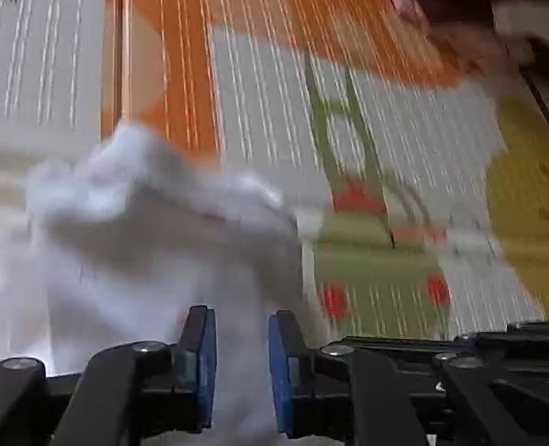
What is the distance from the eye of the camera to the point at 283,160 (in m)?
0.35

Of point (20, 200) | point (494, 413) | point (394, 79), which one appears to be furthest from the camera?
point (394, 79)

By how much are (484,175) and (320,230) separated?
0.653ft

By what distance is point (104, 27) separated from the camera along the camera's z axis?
0.33 m

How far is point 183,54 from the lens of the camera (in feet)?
1.15

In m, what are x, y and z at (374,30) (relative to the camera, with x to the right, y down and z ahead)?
(0.087, -0.164, 0.486)

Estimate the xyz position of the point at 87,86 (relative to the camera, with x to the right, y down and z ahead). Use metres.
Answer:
(-0.101, -0.073, 0.303)

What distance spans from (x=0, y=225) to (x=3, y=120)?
5.8 centimetres

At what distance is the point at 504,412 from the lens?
80mm

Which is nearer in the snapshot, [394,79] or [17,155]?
[17,155]

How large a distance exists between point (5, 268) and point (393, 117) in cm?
30.6

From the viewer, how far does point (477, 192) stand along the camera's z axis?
45.0 centimetres

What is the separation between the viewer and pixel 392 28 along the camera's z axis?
1.662ft

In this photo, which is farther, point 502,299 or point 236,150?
point 502,299

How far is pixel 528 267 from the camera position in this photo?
17.46 inches

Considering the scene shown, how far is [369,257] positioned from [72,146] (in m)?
0.18

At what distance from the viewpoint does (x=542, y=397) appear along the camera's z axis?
0.09m

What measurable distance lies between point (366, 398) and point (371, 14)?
1.539 feet

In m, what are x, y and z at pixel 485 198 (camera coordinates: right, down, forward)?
(0.169, -0.018, 0.454)

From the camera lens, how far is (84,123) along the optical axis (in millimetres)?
291

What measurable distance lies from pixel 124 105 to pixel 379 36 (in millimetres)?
265

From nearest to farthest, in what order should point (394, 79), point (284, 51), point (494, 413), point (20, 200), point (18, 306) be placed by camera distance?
point (494, 413), point (18, 306), point (20, 200), point (284, 51), point (394, 79)

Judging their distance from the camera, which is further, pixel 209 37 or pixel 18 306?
pixel 209 37
